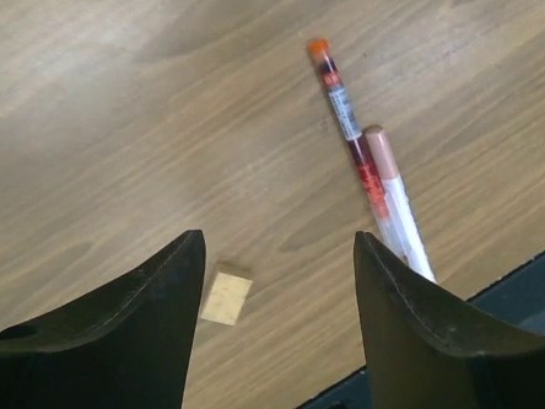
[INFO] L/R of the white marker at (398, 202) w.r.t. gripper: Right
